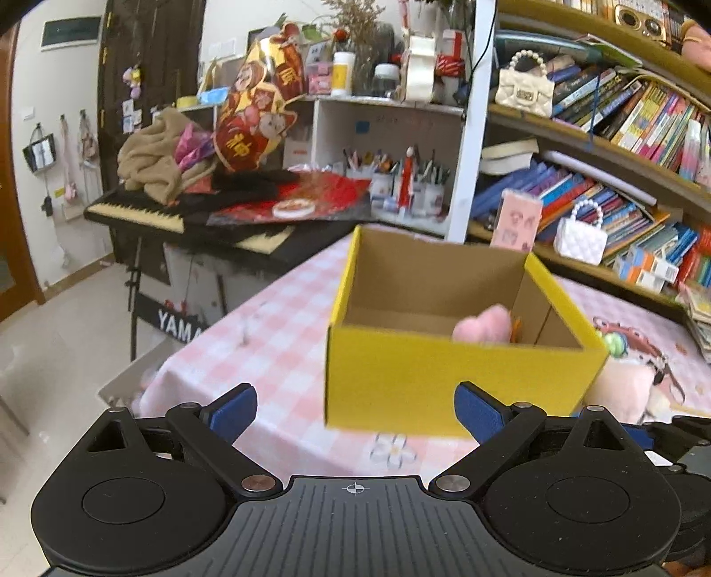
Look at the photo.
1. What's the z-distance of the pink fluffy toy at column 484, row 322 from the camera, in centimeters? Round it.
37 cm
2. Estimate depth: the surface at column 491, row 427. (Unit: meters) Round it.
0.10 m
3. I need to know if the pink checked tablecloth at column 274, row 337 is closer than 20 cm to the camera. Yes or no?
No
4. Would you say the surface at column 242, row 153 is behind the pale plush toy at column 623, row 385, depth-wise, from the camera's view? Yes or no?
Yes
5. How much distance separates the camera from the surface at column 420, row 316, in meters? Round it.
0.46 m
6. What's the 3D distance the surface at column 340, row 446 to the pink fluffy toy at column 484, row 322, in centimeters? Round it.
21 cm
